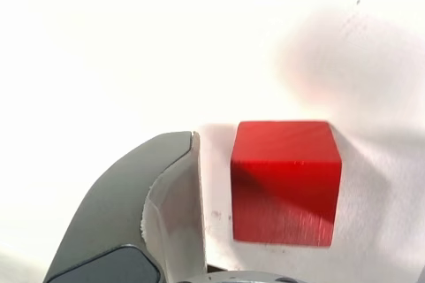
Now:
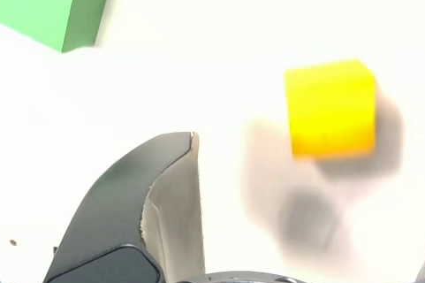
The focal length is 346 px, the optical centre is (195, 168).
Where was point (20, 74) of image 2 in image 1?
out of view
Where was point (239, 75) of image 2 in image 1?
out of view
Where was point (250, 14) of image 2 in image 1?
out of view
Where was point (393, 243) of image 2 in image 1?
[254, 25]
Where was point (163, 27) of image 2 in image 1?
out of view
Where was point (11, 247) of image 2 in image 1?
out of view
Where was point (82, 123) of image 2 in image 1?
out of view
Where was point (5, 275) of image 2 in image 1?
out of view
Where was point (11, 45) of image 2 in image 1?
out of view
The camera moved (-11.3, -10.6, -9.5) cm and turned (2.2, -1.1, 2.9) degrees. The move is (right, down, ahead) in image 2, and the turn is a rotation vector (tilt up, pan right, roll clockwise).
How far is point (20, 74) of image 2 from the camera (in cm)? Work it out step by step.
In image 1: out of view, so can't triangulate
Depth by eye: about 23.0 cm
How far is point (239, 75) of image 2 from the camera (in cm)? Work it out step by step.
In image 1: out of view, so can't triangulate
Depth by eye: about 20.2 cm
